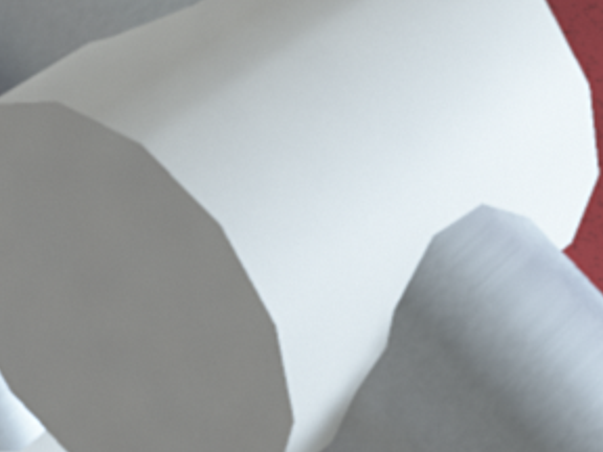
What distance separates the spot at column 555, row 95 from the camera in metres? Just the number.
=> 0.374
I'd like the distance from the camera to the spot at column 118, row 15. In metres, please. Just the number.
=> 0.363
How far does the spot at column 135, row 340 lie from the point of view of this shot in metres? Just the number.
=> 0.354
